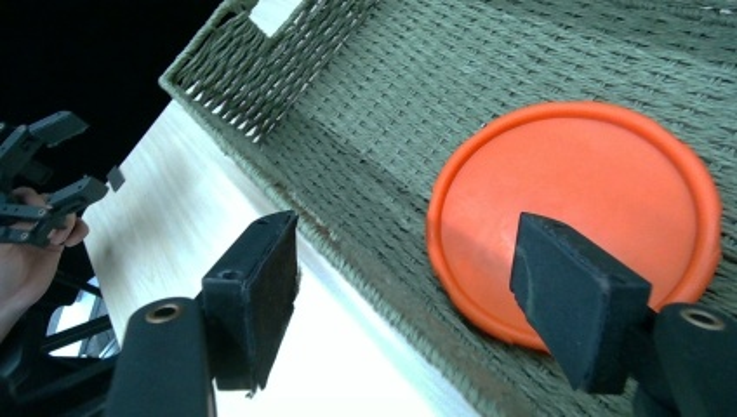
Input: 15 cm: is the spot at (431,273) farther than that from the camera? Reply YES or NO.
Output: YES
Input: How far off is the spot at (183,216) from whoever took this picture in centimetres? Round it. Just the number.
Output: 42
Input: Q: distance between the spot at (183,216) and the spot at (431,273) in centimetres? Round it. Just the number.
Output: 30
